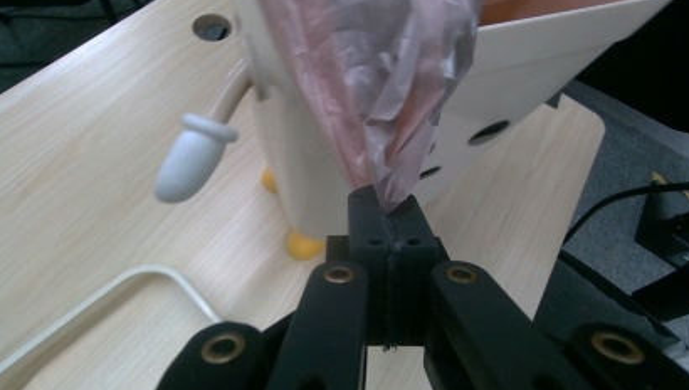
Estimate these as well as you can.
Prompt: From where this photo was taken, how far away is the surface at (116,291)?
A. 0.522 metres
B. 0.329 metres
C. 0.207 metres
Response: B.

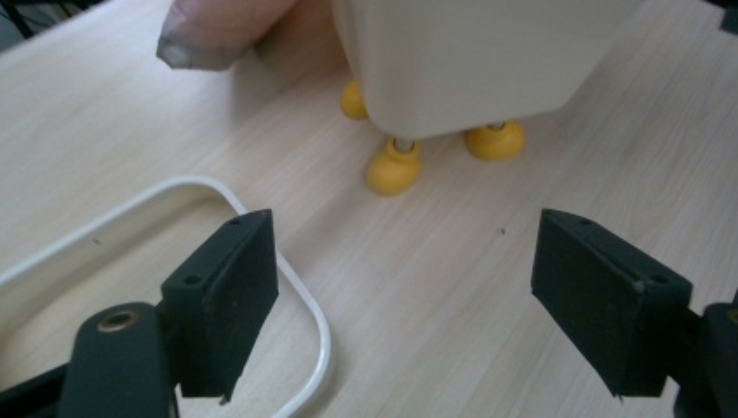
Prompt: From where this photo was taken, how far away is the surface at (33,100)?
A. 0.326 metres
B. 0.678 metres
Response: A.

